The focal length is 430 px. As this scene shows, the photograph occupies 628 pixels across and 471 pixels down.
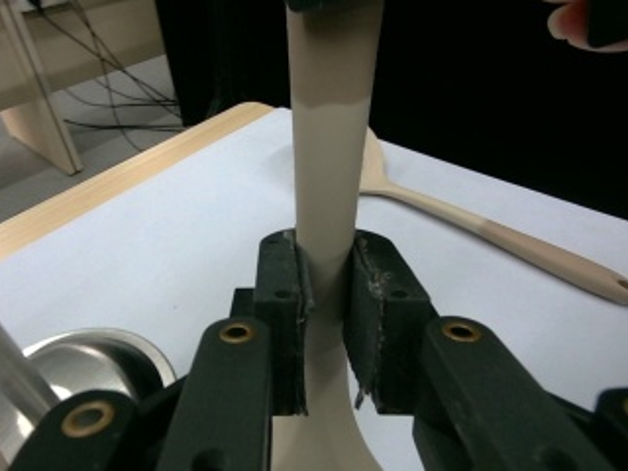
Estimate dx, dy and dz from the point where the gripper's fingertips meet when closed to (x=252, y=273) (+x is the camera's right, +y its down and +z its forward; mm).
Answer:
(-54, 24, 237)

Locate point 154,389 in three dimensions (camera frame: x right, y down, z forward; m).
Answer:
(-0.101, 0.097, 0.263)

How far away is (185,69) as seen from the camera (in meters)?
1.426

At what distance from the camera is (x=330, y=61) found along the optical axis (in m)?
0.075

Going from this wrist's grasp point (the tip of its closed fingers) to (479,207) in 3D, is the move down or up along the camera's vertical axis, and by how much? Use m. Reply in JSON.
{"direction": "up", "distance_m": 0.035}

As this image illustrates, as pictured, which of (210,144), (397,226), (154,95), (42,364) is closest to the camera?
(42,364)

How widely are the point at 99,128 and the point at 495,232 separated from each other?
1.980 m

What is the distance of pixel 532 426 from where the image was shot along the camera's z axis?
0.174ft

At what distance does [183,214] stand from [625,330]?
37.0 centimetres

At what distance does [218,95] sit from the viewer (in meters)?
1.470

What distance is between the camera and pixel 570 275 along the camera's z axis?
1.094 ft

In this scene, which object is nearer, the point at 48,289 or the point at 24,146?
the point at 48,289

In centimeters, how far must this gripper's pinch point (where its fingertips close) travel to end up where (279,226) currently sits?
28.6

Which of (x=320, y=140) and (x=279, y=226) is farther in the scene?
(x=279, y=226)

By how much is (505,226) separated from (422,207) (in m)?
0.073

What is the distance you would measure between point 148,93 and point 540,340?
2.091m

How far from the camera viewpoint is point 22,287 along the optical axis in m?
0.335

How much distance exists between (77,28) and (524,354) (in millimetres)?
1650

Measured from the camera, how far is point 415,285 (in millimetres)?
83

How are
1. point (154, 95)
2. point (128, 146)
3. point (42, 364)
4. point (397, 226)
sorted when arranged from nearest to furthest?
point (42, 364) < point (397, 226) < point (128, 146) < point (154, 95)

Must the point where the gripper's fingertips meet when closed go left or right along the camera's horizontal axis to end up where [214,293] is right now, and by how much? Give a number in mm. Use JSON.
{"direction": "left", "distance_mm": 81}

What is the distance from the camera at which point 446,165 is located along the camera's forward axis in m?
0.470

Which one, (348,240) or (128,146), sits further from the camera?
(128,146)

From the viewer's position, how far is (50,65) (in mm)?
1400

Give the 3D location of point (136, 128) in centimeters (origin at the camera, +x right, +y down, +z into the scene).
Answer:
(-81.0, -48.8, 189.1)

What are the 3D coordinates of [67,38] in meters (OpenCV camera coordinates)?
(-0.842, -0.675, 1.397)
